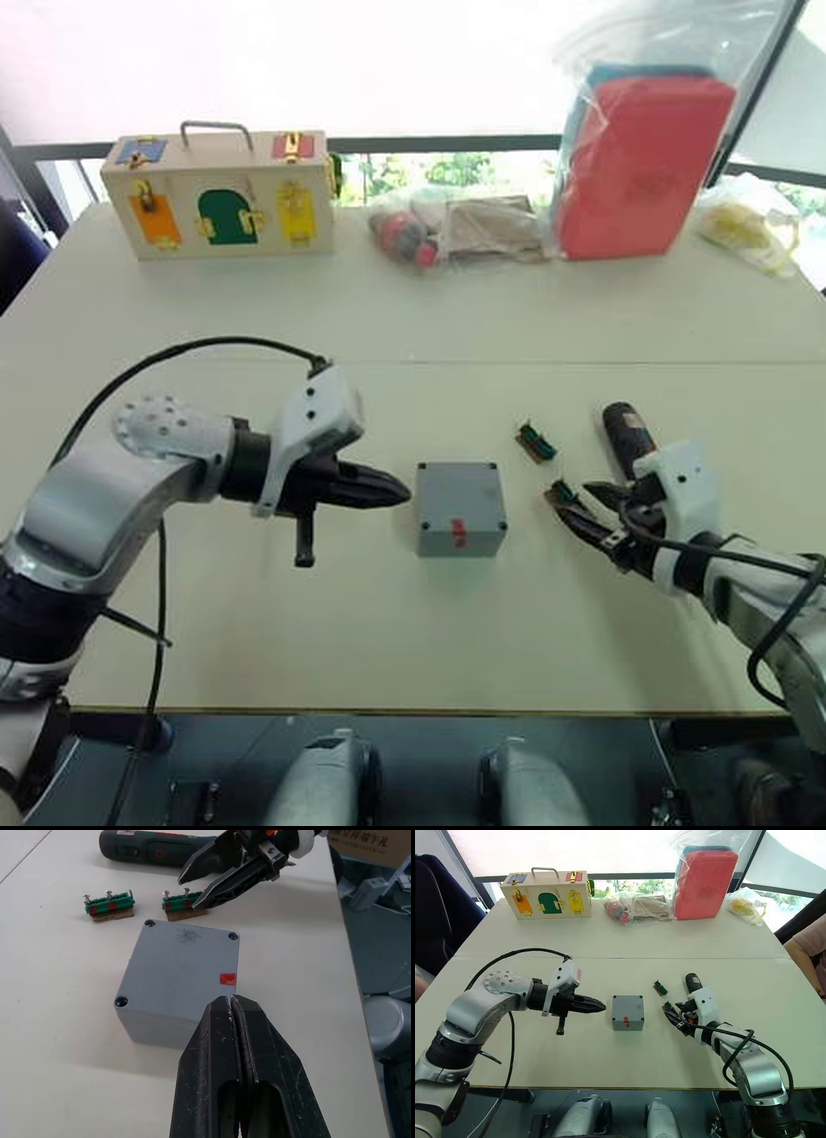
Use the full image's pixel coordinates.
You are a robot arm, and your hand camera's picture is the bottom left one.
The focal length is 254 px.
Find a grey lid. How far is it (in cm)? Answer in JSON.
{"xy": [183, 967], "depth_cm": 16.5}
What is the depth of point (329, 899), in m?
0.313
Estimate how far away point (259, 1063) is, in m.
0.061
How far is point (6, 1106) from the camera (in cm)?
16.4
